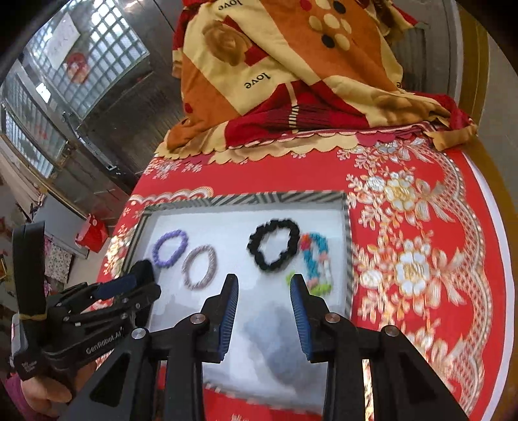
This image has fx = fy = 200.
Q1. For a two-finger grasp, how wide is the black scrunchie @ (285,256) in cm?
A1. 6.2 cm.

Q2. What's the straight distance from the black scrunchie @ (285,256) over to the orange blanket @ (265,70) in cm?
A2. 38.4 cm.

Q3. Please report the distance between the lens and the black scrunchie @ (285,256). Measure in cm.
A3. 22.2 cm.

